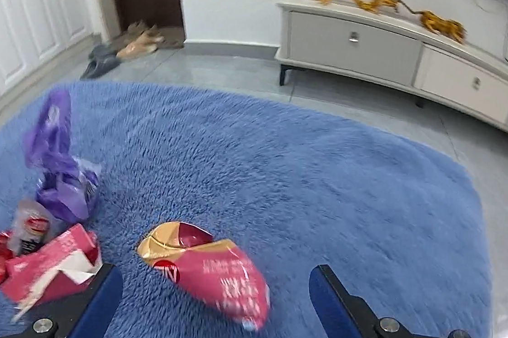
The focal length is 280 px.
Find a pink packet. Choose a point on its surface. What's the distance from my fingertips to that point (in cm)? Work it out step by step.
Where the fingertips would meet: pixel (218, 271), depth ≈ 12.9 cm
Pink packet: pixel (216, 274), depth ≈ 12.5 cm
Ahead = object depth - fingertip depth = 12.5 - 12.9 = -0.4 cm
Right of the fingertips ≈ -0.1 cm
Down from the fingertips ≈ 0.0 cm
Total distance = √(ahead² + right² + down²) = √((-0.4)² + (-0.1)² + 0.0²) = 0.4 cm
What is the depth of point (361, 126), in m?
0.231
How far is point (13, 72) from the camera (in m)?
1.471
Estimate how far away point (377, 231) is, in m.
0.164
